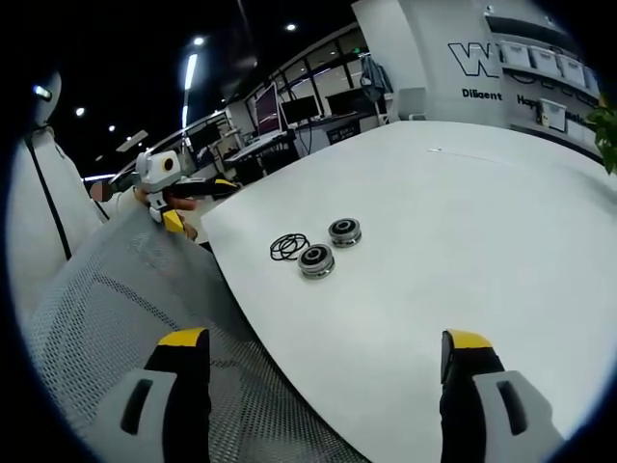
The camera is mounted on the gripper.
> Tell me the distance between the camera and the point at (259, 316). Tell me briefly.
The point at (259, 316) is at a depth of 8.2 inches.
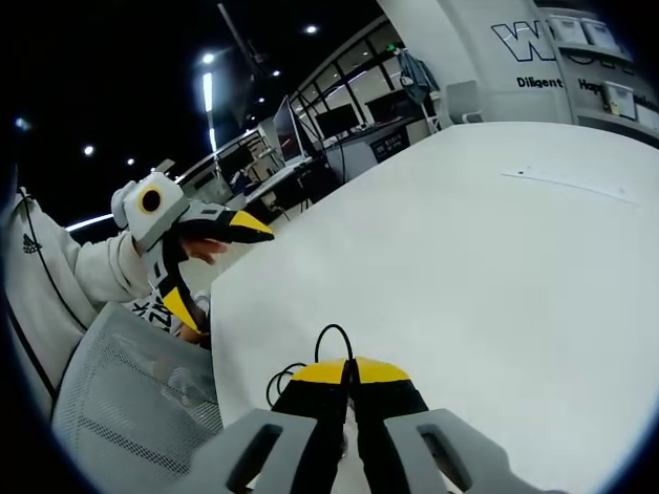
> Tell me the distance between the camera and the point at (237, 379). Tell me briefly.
The point at (237, 379) is at a depth of 8.7 inches.
